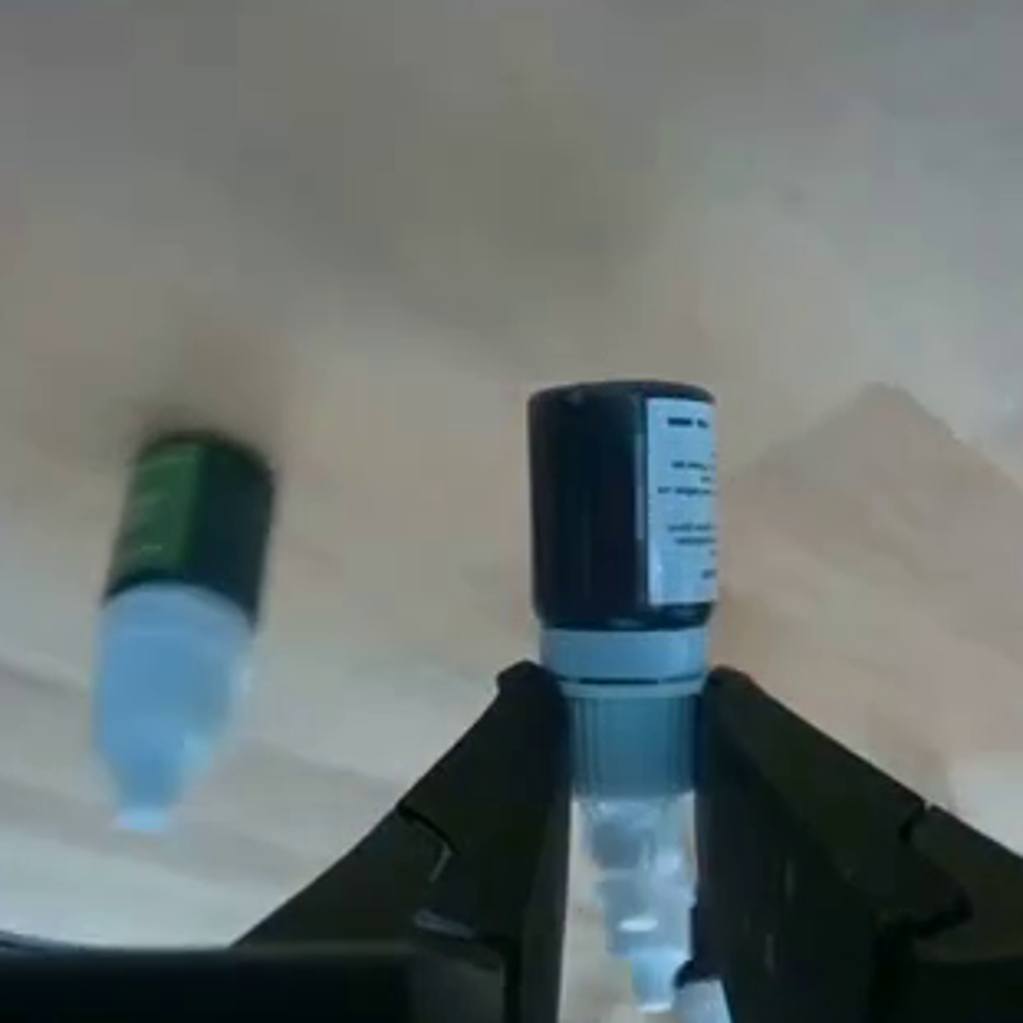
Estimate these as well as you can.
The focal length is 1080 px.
Setting something down next to the dark bottle seen at column 620, row 504 but not between the dark bottle seen at column 620, row 504 and the green-labelled bottle seen at column 175, row 587, which side of the dark bottle seen at column 620, row 504 should it go, left or right?
right
If the camera pans right, will the green-labelled bottle seen at column 175, row 587 drift toward the middle of the frame?
no
